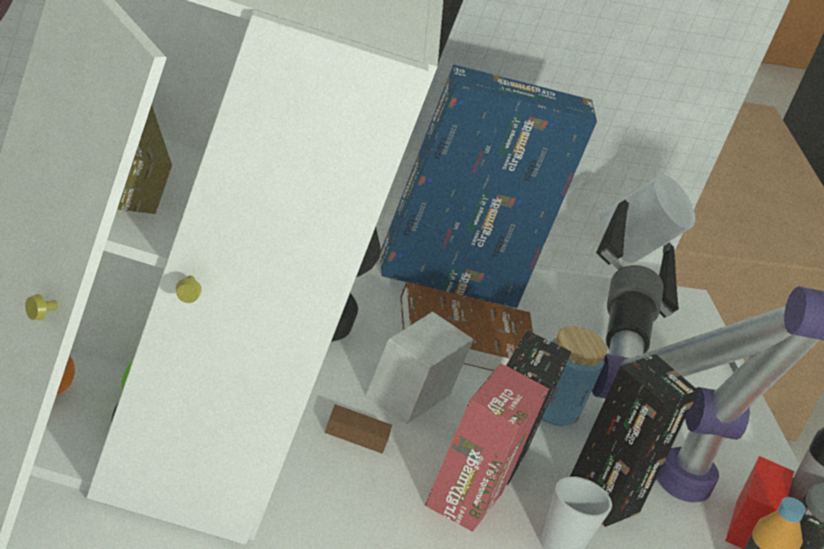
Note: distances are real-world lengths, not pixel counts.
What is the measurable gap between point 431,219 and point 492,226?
0.08 metres

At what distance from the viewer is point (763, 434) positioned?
3768mm

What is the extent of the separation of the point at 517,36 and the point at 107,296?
0.77 meters

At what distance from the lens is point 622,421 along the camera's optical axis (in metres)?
3.43

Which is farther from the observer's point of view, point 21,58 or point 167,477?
point 21,58

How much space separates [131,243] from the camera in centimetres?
305.0

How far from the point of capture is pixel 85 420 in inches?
130.02

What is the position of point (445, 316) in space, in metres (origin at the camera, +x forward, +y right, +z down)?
(3.703, 0.044, 0.054)

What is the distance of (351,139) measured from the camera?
9.649 ft

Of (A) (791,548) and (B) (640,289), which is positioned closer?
(A) (791,548)

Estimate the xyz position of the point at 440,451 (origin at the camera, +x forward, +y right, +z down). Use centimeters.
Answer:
(350.3, 3.5, 21.6)

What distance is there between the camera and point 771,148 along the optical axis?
5.30m

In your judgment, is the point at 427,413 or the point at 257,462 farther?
the point at 427,413

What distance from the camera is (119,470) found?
3.19 meters

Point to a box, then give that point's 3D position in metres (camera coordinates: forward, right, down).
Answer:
(419, 367), at (3.487, 0.009, 0.113)

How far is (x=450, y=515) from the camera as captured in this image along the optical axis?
133.65 inches

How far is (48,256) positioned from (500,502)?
30.42 inches

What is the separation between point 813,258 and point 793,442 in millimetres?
400
